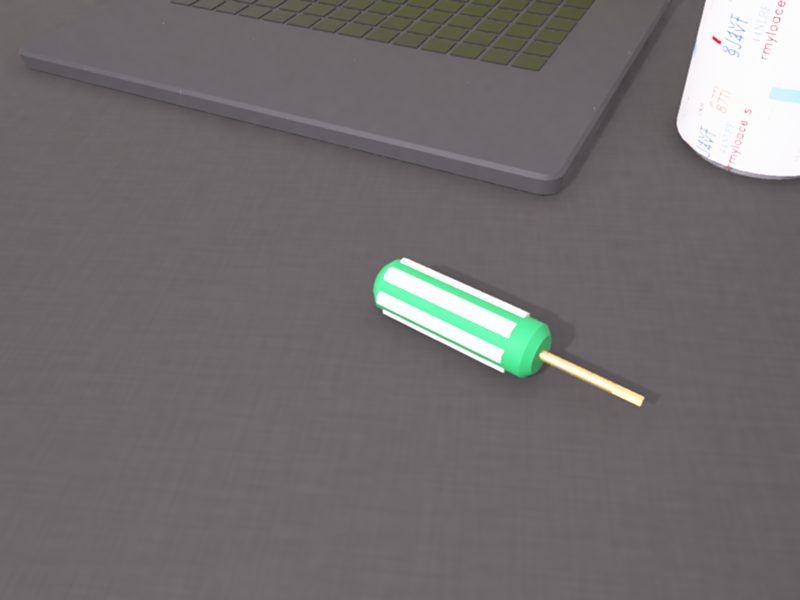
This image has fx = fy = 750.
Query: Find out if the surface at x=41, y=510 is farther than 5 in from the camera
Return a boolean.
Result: true
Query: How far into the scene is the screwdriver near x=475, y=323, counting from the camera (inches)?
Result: 10.4
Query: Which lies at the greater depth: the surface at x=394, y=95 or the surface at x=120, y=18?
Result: surface at x=120, y=18
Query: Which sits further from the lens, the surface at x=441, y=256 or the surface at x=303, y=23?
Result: surface at x=303, y=23
